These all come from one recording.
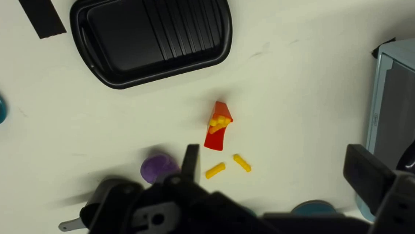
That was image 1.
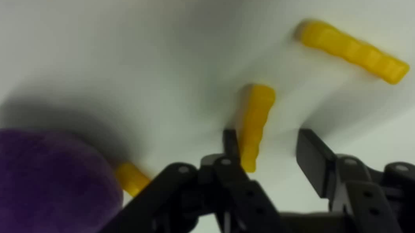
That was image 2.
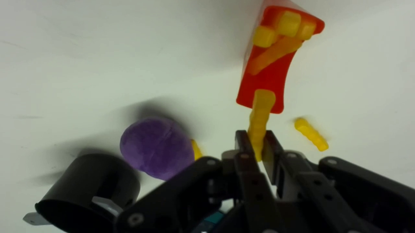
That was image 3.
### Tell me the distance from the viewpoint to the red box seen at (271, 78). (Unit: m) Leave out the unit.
0.188

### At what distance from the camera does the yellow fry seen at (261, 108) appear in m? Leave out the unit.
0.151

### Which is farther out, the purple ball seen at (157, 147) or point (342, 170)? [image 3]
purple ball seen at (157, 147)

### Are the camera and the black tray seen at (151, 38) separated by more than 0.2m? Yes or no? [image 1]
yes

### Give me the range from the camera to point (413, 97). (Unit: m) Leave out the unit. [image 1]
0.397

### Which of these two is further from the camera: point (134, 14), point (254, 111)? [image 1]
point (254, 111)

